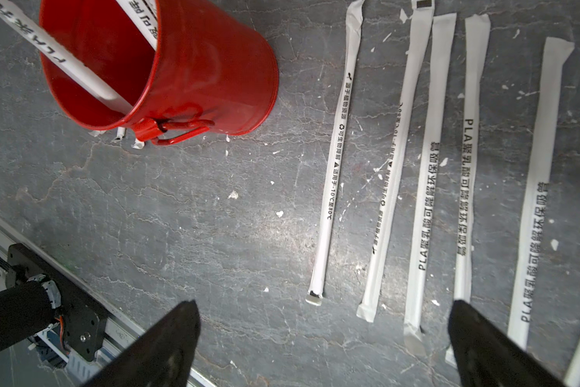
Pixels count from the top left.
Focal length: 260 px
In the end effector frame, the vertical misalignment between the approach axis and the red can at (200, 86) is 5.8 cm up.
Lining my fingers up with the red can takes a sideways move of 7.6 cm to the left.
The fingertips would come level with the small handle after a forward move of 10.4 cm.
Taken left-right from the claw, the small handle is located 8.7 cm to the left.
Projected onto the approach axis, the distance from the fingertips to the red can comes to 9.2 cm.
In the gripper's frame, the small handle sits relative to its pointing line, up or down, at 3.1 cm up.
